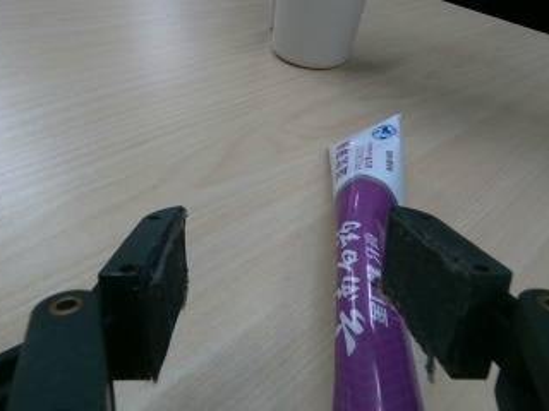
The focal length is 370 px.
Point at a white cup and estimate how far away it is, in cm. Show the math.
Pixel: (314, 23)
Endpoints: (273, 34), (354, 34)
Size in the image = 354 − 273 = 81 px
Actual size ≈ 6.6 cm
Distance from the camera = focal length × actual size ÷ size in the image = 370 × 6.6 ÷ 81 = 30.1 cm
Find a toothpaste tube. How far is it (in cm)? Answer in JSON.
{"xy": [374, 379], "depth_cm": 10.3}
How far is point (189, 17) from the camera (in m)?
0.372
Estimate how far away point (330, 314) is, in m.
0.149
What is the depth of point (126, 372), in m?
0.071
